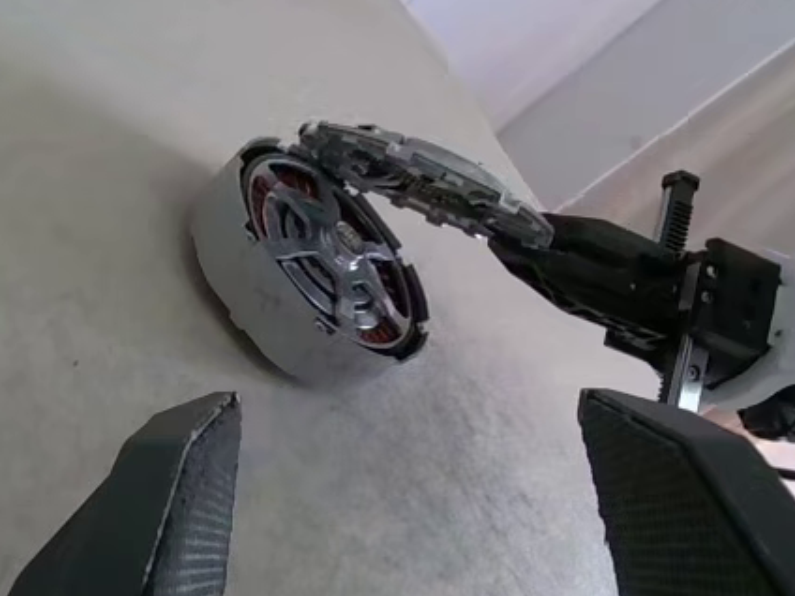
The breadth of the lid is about 1.0 inches.
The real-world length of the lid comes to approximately 3.9 inches.
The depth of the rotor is 9.6 inches.
